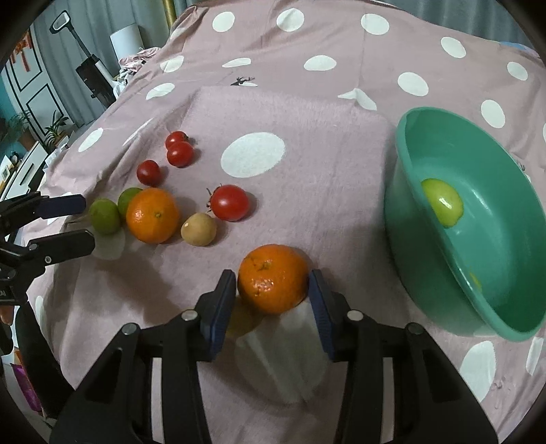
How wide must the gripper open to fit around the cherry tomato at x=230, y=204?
29 mm.
